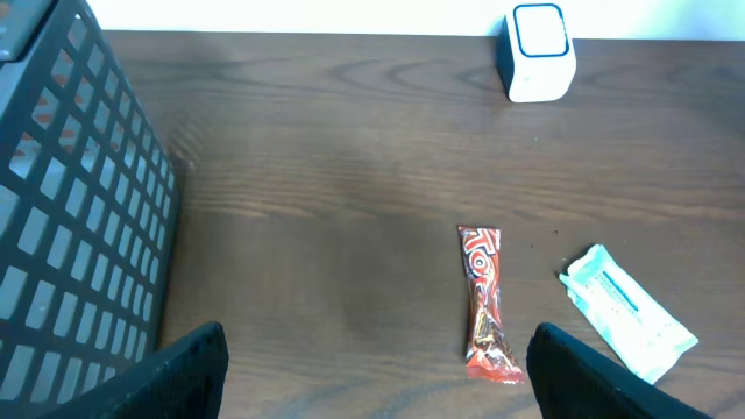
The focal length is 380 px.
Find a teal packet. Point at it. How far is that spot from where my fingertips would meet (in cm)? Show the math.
Where the fingertips would meet: pixel (371, 344), depth: about 9.5 cm
Teal packet: pixel (647, 338), depth: about 37.2 cm
Ahead = object depth - fingertip depth = 37.2 - 9.5 = 27.7 cm
Right of the fingertips: about 27.1 cm
Down from the fingertips: about 9.3 cm
Total distance = sqrt(ahead^2 + right^2 + down^2) = sqrt(27.7^2 + 27.1^2 + 9.3^2) = 39.9 cm
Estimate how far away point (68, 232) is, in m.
0.247
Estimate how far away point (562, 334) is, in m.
0.084
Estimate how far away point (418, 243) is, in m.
0.444
